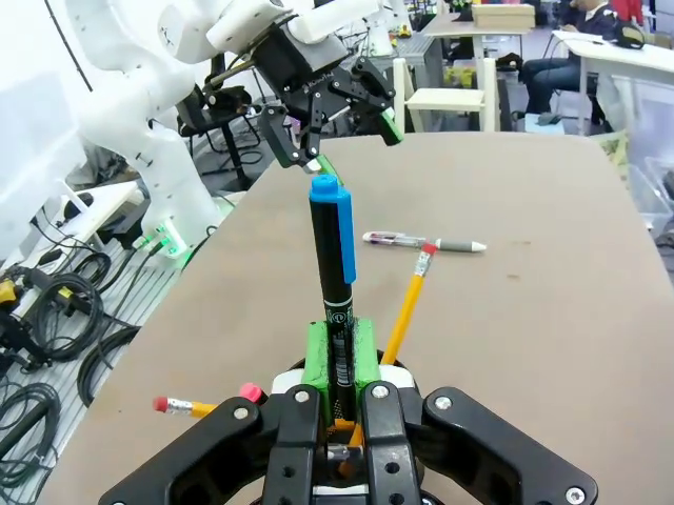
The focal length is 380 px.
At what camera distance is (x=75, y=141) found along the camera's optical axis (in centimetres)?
97.4

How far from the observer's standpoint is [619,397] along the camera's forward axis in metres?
0.23

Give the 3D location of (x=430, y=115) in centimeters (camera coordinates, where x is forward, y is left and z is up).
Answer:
(165.8, -43.1, 68.2)

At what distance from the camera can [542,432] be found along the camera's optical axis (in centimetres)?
23.1

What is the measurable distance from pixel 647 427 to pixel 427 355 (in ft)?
0.66

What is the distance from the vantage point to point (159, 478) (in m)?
0.07

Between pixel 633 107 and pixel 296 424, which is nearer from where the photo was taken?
pixel 296 424

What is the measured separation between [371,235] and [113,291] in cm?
60.0

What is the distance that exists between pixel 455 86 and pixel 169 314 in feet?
11.97

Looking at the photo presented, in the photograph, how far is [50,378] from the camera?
568 mm

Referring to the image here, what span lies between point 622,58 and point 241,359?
1.63m

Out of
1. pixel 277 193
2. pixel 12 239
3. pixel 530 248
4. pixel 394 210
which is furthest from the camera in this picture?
pixel 12 239

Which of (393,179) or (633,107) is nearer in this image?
(393,179)

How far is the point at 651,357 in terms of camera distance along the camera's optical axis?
0.24m

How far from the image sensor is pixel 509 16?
5.118ft

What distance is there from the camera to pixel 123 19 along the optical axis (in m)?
0.52

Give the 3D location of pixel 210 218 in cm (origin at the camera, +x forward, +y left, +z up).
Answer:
(76.9, 26.8, 9.1)

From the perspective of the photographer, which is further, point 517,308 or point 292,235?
point 292,235

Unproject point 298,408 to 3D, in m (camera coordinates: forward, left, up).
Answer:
(0.094, 0.010, -0.038)

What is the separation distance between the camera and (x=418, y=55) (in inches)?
72.54

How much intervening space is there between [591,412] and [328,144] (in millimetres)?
618

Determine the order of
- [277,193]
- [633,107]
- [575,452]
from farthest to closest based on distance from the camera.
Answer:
[633,107] → [277,193] → [575,452]

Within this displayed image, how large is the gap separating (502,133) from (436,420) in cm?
63.4
